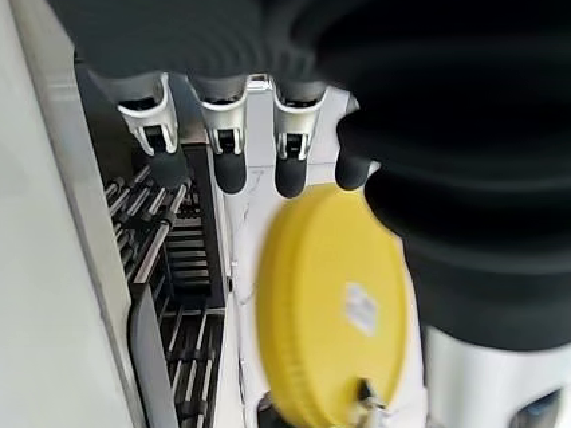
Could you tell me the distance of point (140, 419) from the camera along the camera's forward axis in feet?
0.657

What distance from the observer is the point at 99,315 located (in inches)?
6.59

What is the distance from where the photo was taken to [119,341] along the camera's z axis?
0.586 ft

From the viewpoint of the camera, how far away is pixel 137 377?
0.194 metres

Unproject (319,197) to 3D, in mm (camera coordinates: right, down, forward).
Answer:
(22, -11, 287)

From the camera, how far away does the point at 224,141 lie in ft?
0.541

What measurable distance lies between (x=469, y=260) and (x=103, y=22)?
0.231 feet

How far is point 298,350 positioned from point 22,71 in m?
0.189

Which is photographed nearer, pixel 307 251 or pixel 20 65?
pixel 20 65

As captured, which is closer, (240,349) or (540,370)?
(540,370)

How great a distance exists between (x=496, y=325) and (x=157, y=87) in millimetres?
104

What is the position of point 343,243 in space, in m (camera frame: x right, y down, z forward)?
(0.041, 0.021, 0.300)

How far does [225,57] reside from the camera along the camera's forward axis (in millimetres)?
77

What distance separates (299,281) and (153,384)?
102 mm

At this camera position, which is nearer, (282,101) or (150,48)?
(150,48)

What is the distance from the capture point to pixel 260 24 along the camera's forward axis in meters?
0.068

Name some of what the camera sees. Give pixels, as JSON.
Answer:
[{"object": "plate", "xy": [327, 317]}, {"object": "rack bars", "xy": [166, 279]}]

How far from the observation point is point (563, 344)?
0.237ft
